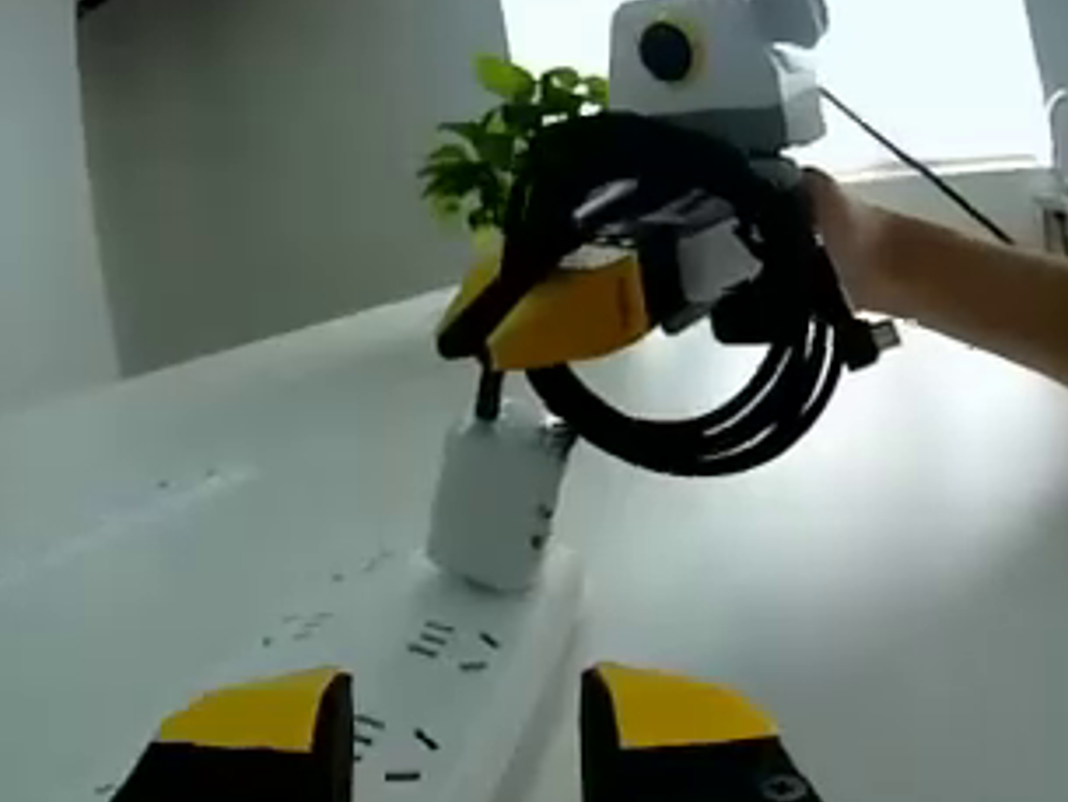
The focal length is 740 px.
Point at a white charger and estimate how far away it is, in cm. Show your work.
Location: (495, 492)
Endpoints: (439, 486), (555, 512)
Size in pixels = sqrt((555 - 439)^2 + (512 - 486)^2) = 119 px
True size: about 3.4 cm
Distance from the camera = focal length * true size / size in pixels = 740 * 3.4 / 119 = 21.1 cm
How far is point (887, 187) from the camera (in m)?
1.884
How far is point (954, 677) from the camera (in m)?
0.160
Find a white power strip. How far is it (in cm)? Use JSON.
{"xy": [432, 733], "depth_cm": 16.0}
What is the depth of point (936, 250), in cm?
25.6
